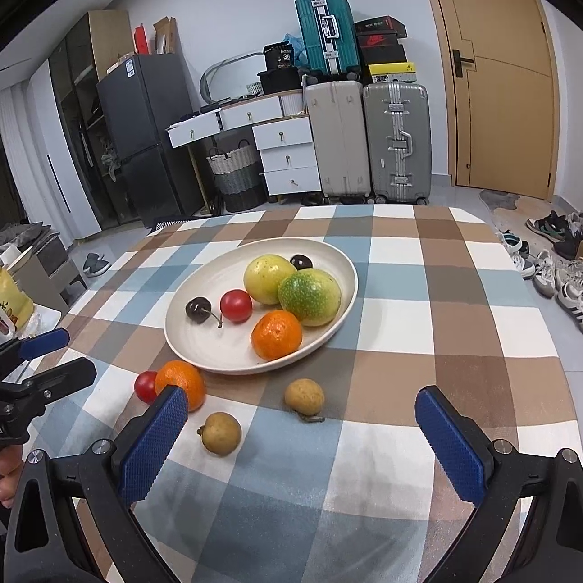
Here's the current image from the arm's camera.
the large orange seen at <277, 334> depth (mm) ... 216
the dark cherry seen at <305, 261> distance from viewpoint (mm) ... 302
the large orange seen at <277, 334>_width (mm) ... 43
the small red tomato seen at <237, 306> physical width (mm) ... 34
